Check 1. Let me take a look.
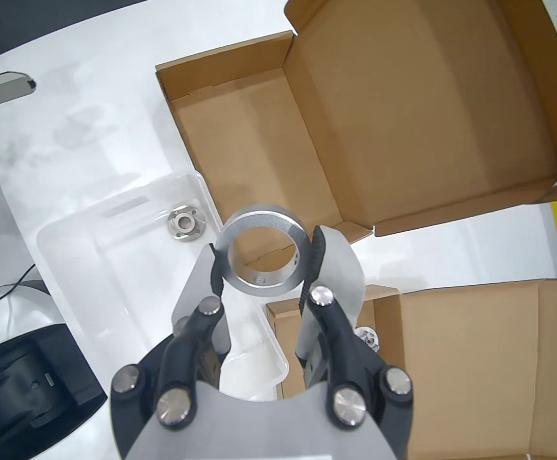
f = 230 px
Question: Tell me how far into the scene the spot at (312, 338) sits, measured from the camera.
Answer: 0.085m

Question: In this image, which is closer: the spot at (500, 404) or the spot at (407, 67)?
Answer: The spot at (407, 67)

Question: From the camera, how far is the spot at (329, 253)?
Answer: 0.100m

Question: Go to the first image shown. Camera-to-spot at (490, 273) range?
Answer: 0.509m

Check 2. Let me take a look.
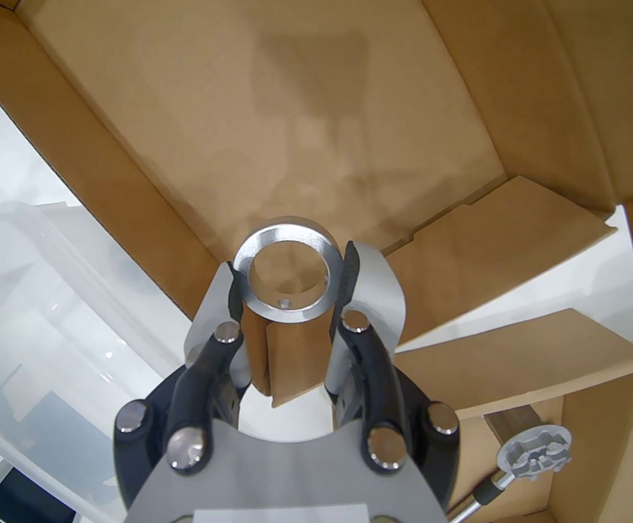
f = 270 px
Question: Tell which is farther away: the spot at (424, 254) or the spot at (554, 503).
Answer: The spot at (554, 503)

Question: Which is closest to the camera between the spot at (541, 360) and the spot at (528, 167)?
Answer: The spot at (528, 167)

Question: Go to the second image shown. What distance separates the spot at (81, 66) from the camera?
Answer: 0.146m

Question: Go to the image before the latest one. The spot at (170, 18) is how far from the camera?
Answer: 0.348m

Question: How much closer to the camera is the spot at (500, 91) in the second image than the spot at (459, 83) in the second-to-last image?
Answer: 0.065m

